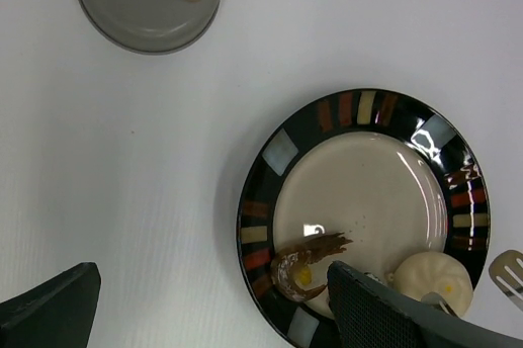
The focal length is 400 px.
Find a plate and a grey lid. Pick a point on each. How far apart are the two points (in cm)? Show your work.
Plate: at (367, 165), depth ≈ 32.8 cm
Grey lid: at (143, 13), depth ≈ 28.2 cm
Offset across the image ≈ 20.7 cm
Depth offset = 32.8 - 28.2 = 4.6 cm
Distance = √(offset across the image² + depth offset²) = √(20.7² + 4.6²) = 21.2 cm
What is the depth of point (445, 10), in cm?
34.3
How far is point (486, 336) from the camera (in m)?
0.08
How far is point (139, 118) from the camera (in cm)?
30.4
